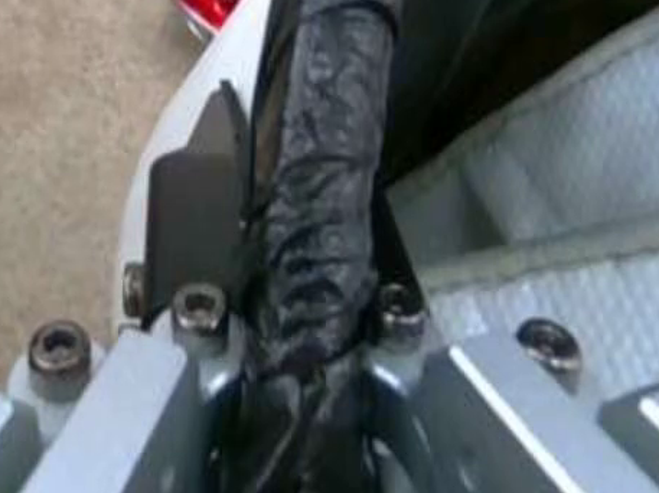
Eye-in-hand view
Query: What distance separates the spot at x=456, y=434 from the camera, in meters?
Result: 0.093 meters
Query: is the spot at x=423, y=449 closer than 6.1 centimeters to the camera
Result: no
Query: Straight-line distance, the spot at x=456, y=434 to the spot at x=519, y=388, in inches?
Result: 0.4 inches
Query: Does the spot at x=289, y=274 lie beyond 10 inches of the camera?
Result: no
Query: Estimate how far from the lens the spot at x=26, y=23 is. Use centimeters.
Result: 44.4 centimeters
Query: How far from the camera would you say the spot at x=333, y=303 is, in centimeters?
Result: 10.4 centimeters
